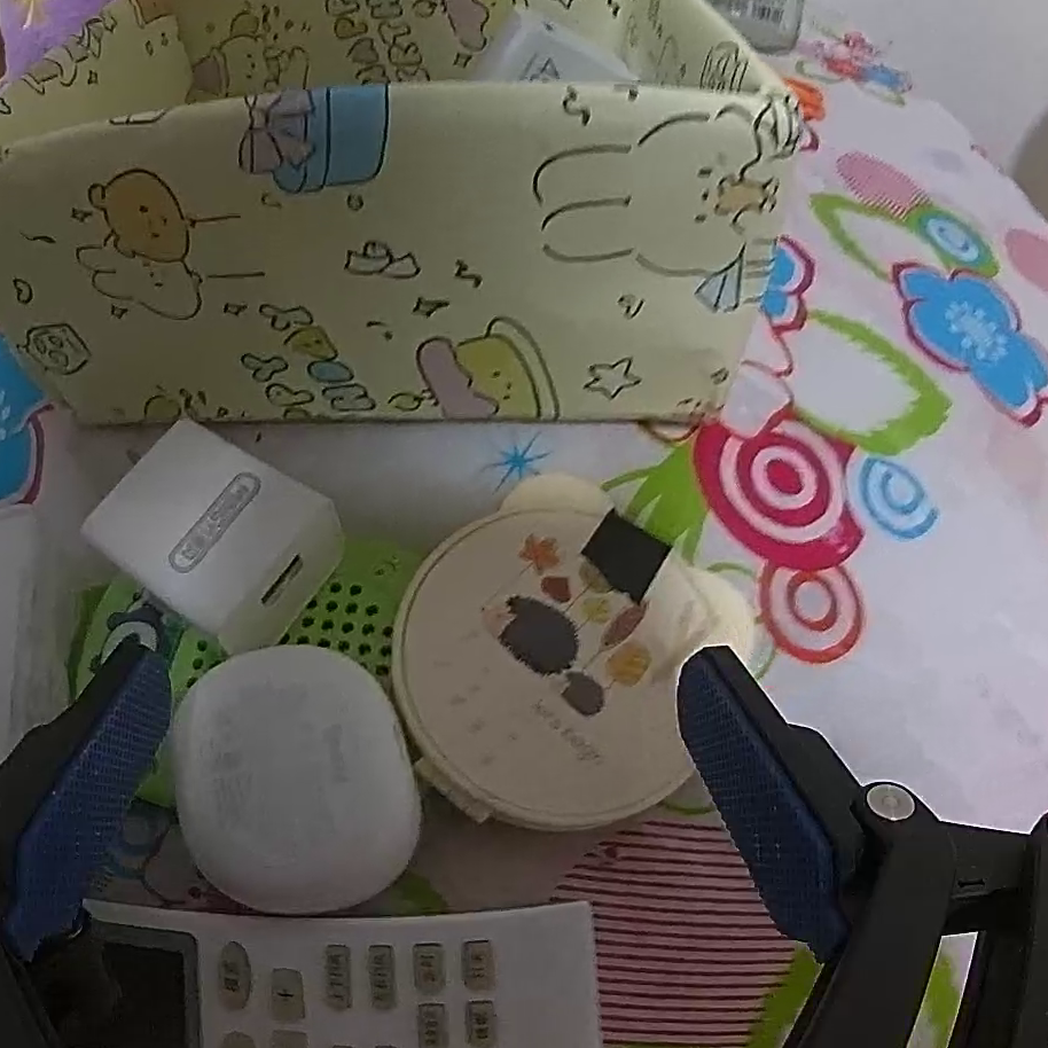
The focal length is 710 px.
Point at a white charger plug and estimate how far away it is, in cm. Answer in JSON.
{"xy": [216, 554], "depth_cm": 13.9}
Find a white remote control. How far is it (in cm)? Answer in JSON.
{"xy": [359, 1019], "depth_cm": 9.6}
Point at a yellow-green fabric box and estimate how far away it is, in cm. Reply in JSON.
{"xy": [359, 249], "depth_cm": 14.0}
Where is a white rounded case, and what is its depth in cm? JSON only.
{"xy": [297, 796], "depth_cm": 11.6}
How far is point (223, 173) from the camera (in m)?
0.124
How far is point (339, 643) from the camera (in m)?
0.153
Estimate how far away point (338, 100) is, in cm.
11.5
